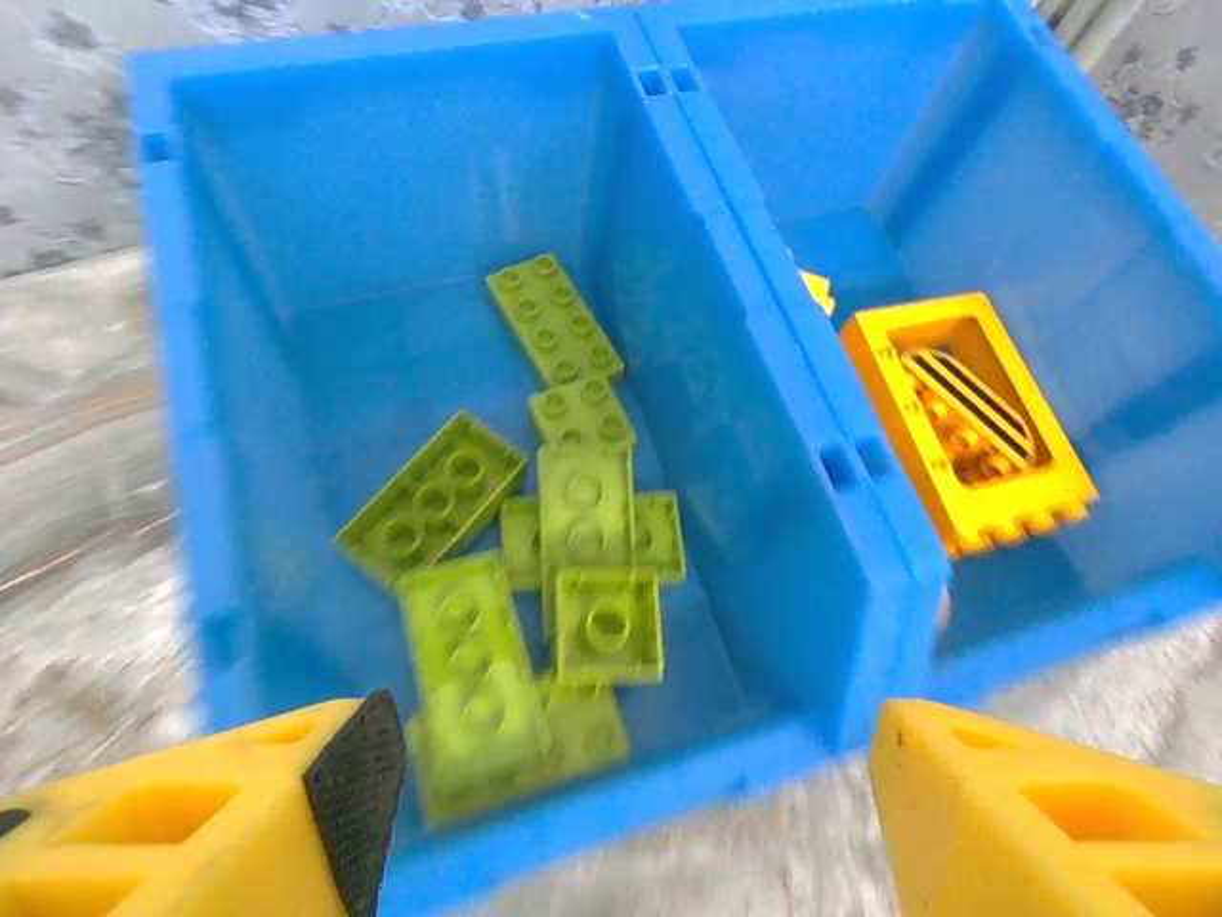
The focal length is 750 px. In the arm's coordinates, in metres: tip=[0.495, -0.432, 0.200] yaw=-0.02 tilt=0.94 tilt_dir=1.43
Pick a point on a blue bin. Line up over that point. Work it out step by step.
Blue bin: at (191, 402)
Where the gripper would land: (564, 799)
Offset right in the picture ~ -0.091 m
Offset up in the picture ~ 0.077 m
Picture right, in the arm's axes = (cos(yaw), sin(yaw)) = (cos(-0.02), sin(-0.02)) = (1.000, -0.020)
Picture up, in the arm's axes = (-sin(yaw), cos(yaw)) = (0.020, 1.000)
Move = offset right * picture right + offset up * picture up = -0.091 * (1.000, -0.020) + 0.077 * (0.020, 1.000) = (-0.089, 0.079) m
Goal = tip + move = (0.495, -0.432) + (-0.089, 0.079) = (0.406, -0.353) m
Length of the move = sqrt((-0.089)**2 + 0.079**2) = 0.119 m
Already lined up (within 0.02 m)? 0.119 >= 0.02, so no
